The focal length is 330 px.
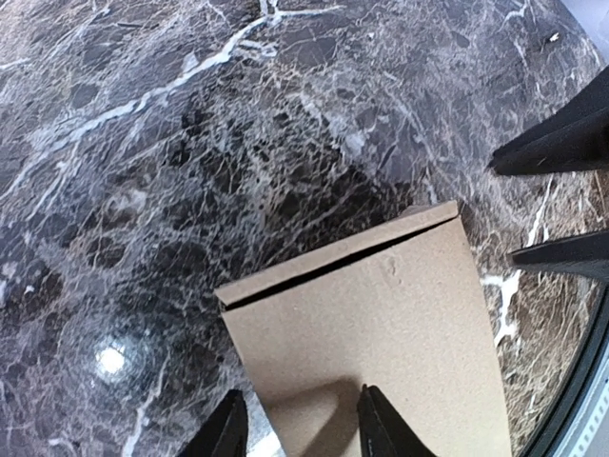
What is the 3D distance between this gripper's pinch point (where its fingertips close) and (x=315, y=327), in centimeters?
2.5

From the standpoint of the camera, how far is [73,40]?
0.447 ft

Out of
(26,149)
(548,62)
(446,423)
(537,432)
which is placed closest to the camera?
(446,423)

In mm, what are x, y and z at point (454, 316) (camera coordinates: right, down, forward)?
(56, 31, 104)

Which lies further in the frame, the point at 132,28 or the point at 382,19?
the point at 382,19

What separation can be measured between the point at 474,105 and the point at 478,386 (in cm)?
17.1

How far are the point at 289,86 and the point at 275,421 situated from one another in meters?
0.150

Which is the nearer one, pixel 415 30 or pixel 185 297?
pixel 185 297

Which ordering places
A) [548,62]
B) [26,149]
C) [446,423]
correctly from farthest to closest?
[548,62] > [26,149] > [446,423]

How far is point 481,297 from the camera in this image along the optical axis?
10.8cm

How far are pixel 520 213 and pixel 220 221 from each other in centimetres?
18.8

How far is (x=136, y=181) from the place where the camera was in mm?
137

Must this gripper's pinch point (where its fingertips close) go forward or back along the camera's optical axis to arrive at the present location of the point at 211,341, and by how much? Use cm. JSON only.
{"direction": "forward", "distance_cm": 4.4}

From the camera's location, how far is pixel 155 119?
5.60 inches

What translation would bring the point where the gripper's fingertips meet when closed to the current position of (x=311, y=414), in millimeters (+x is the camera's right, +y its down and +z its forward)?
(2, 4, -2)

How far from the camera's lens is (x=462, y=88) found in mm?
184

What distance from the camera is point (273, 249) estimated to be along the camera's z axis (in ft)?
0.482

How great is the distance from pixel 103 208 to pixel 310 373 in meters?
0.115

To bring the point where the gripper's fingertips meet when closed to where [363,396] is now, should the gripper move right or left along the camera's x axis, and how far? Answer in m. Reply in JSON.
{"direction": "right", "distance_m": 0.018}

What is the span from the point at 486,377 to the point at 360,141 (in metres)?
0.126

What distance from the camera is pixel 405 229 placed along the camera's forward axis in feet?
0.344

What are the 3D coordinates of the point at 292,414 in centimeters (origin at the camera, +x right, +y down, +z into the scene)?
(-0.1, 5.7, 9.0)

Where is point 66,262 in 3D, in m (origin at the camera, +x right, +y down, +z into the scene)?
(-0.108, 0.015, 0.126)

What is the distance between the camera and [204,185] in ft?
0.472

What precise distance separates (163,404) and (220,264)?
0.073 m

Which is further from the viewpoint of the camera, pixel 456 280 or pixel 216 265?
pixel 216 265

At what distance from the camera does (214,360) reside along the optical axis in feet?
0.446
